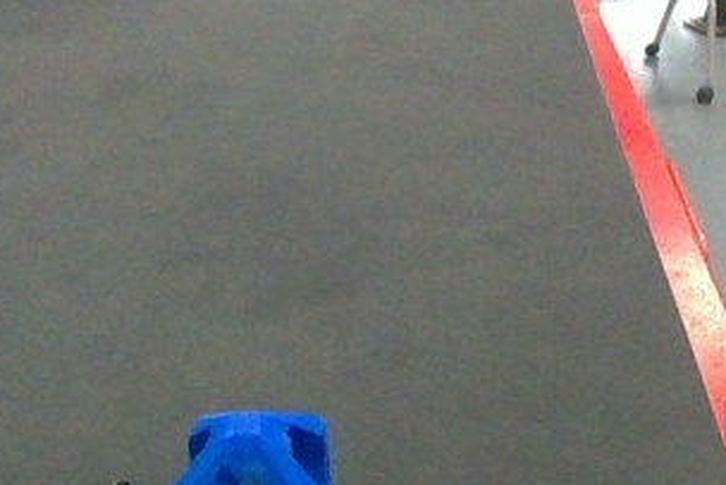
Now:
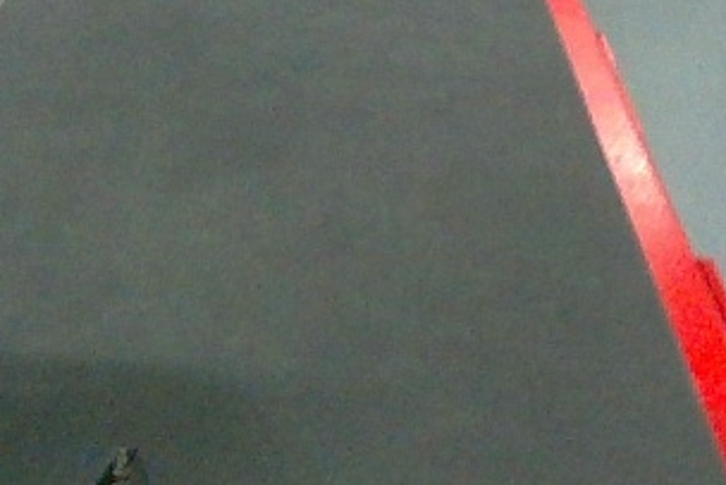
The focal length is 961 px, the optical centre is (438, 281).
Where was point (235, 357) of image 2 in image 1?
hidden
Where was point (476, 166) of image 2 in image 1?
[535, 288]
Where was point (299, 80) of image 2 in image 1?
[376, 223]
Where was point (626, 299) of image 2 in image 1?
[674, 402]
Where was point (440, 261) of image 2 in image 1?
[491, 375]
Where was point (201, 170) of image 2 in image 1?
[278, 306]
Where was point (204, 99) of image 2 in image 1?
[287, 245]
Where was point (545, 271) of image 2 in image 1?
[594, 379]
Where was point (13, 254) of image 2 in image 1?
[105, 384]
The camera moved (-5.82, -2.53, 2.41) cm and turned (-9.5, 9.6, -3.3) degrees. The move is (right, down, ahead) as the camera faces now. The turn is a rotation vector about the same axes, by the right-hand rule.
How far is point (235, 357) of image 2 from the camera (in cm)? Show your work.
Same point in image 1: hidden, so can't triangulate
Depth by eye: about 39.8 cm
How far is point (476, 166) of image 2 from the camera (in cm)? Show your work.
Same point in image 1: (535, 288)
Lens distortion: small
Without the rotation = (535, 288) rotated by (9.5, -9.6, 3.3) degrees = (378, 128)
Parallax in x = 378 - 476 = -98 px
Pixels from centre = 378 - 438 = -60 px
Depth = (focal length * move right - pixels from centre * move ahead) / parallax = (961 * (-5.82) - (-60) * 2.41) / (-98) = (-5593.02 - (-144.6)) / (-98) = -5448.42 / (-98) = 55.6 cm
